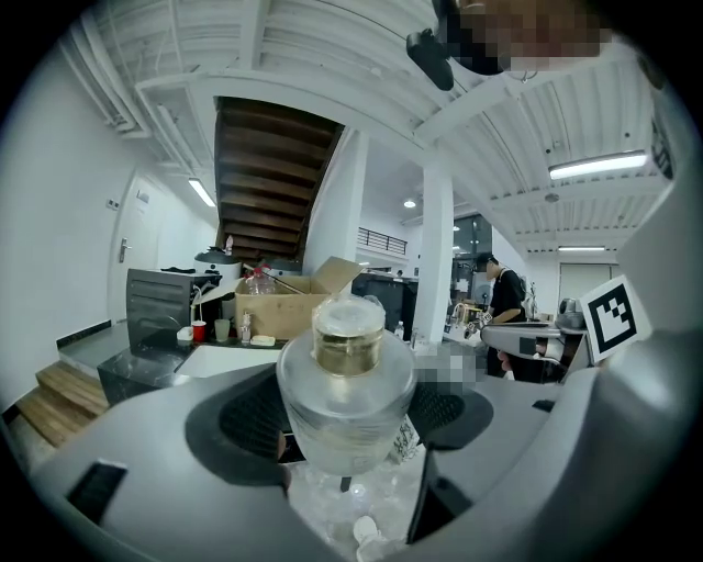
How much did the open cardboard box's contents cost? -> The photo doesn't show any prices, so I can't tell what the contents cost.
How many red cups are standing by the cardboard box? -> There is one red cup by the box.
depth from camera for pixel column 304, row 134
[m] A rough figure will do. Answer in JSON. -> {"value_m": 1.4}
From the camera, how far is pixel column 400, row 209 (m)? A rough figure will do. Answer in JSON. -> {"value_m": 6.6}
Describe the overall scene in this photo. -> A wide-angle view shows a bright indoor space with white walls, a white ribbed ceiling and the underside of a dark staircase. A clear bottle with a gold-coloured neck is between the grey jaws in the foreground, with a cluttered counter and an open cardboard box behind it. Farther back on the right, a person in dark clothes stands near some equipment.
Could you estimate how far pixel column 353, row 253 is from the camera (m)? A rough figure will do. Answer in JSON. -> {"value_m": 1.3}
